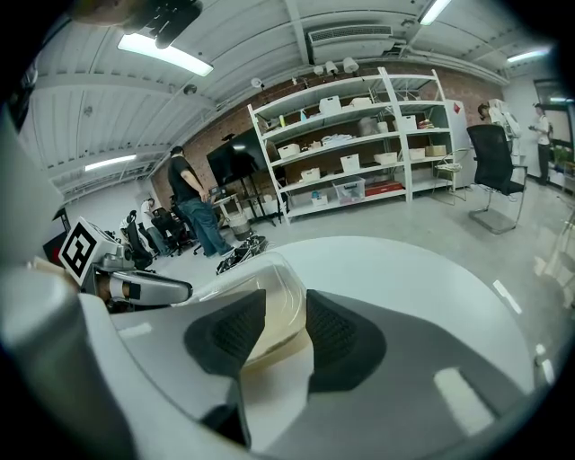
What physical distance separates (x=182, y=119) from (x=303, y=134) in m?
2.76

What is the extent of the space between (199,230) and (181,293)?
214.5cm

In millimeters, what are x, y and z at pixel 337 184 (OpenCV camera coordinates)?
(714, -552, 1841)

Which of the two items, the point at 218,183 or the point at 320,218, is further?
the point at 218,183

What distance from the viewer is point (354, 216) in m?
1.80

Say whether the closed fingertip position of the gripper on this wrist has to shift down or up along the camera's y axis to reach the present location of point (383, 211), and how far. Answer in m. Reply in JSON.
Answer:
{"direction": "up", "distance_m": 0.214}

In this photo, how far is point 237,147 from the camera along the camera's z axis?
2064 millimetres

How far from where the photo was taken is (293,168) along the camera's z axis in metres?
2.43

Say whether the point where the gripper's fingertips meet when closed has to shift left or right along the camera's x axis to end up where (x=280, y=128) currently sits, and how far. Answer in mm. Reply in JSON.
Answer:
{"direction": "left", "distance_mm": 91}

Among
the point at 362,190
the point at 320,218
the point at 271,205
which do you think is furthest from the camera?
the point at 271,205

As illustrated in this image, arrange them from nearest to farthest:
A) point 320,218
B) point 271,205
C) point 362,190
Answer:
point 362,190 → point 320,218 → point 271,205

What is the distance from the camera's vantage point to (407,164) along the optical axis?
1.43 m

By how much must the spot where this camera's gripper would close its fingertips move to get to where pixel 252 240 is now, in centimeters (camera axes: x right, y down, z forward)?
(-45.0, 17.4, 164.7)

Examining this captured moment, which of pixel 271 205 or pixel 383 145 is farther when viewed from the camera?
pixel 271 205

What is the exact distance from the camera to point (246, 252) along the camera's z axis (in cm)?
152.3

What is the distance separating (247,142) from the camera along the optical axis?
199.4 cm

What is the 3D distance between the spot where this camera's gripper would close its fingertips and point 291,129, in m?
2.14

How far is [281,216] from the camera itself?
2738 mm

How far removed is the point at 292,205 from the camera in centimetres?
266.3

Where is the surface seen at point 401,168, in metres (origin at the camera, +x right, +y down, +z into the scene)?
(1.988, -0.957, 1.868)

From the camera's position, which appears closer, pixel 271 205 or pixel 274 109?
pixel 274 109

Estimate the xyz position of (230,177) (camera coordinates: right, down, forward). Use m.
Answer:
(-1.056, -0.848, 2.338)

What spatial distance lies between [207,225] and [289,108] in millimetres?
2224

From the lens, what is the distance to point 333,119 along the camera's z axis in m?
1.65

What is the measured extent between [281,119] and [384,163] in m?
1.58

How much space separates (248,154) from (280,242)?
1530mm

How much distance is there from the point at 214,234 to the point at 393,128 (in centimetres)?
338.1
